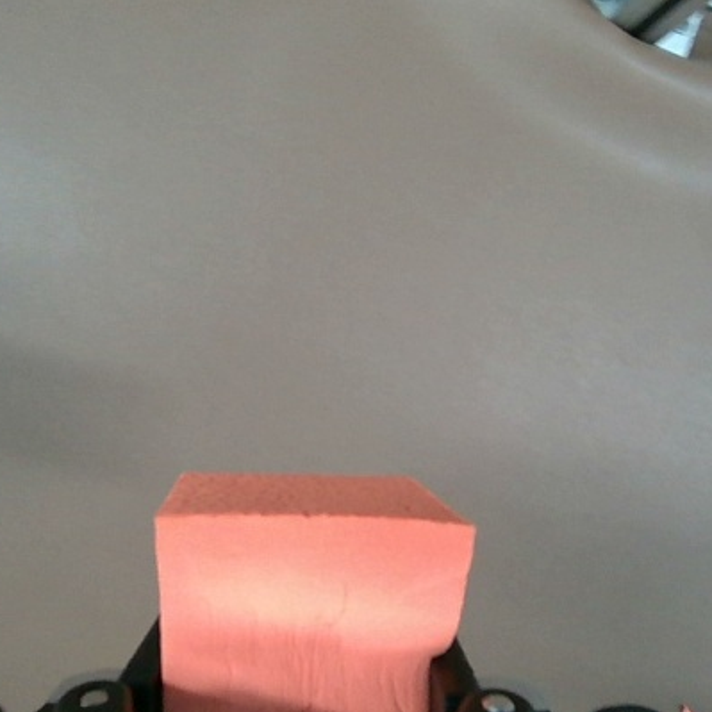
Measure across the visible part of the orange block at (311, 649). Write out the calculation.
Actual span ≈ 5.2 cm
Edges: (163, 649), (443, 649)
Apparent span = 443 - 163 = 280 px
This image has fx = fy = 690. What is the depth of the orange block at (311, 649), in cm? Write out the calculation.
Distance from the camera = focal length * actual span / apparent span = 690 * 5.2 / 280 = 12.8 cm
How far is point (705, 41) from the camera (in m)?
0.46
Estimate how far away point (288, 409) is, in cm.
46.7
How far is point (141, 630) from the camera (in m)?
0.47
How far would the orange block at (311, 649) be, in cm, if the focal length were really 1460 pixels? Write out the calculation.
Distance from the camera = focal length * actual span / apparent span = 1460 * 5.2 / 280 = 27.1 cm
